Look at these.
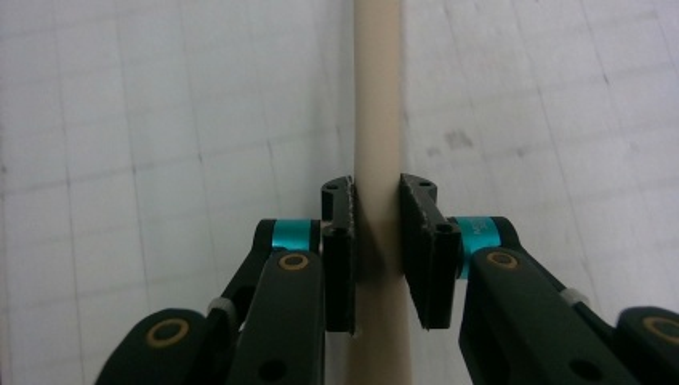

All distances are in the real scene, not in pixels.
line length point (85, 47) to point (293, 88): 3 inches
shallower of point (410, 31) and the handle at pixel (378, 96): the handle at pixel (378, 96)
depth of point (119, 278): 5 inches
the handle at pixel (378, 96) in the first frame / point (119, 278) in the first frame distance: 4 inches
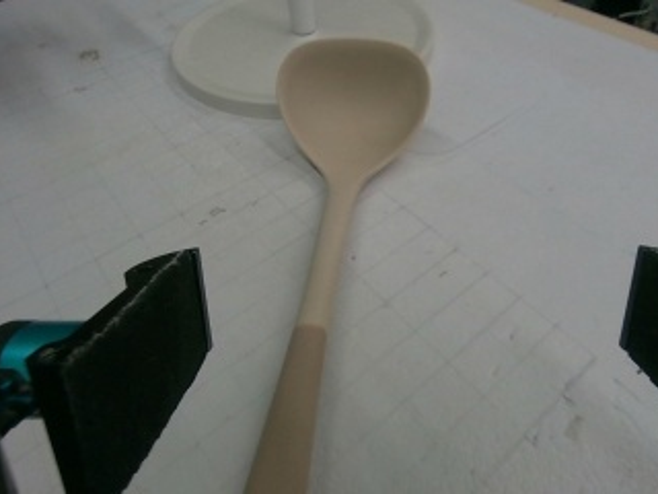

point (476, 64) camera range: 13 inches
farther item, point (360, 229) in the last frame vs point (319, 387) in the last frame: point (360, 229) in the last frame
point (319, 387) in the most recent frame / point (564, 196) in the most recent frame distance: 7 inches
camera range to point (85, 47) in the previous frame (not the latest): 5 inches
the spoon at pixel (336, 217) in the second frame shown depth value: 9 inches
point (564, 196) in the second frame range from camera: 9 inches
